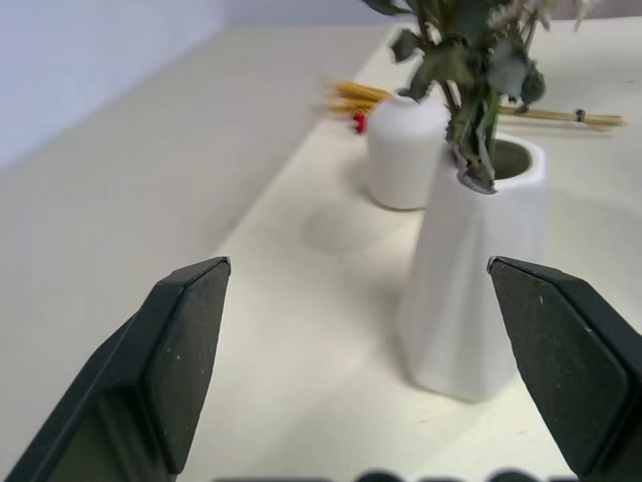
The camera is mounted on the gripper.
Which is the closer of the two, the spot at pixel <349, 294> or the spot at pixel <161, 454>? Reply in plain English.
When the spot at pixel <349, 294> and the spot at pixel <161, 454> are compared by distance to the camera, the closer is the spot at pixel <161, 454>.
Which is the more distant of the spot at pixel <247, 224> and the spot at pixel <511, 182>? Reply in plain English.
From the camera's viewpoint, the farther of the spot at pixel <247, 224> and the spot at pixel <511, 182> is the spot at pixel <247, 224>.
Say how far the spot at pixel <161, 454> is from the spot at pixel <212, 290>. Reply in plain English.
The real-world distance between the spot at pixel <161, 454> and the spot at pixel <212, 290> is approximately 1.4 inches.
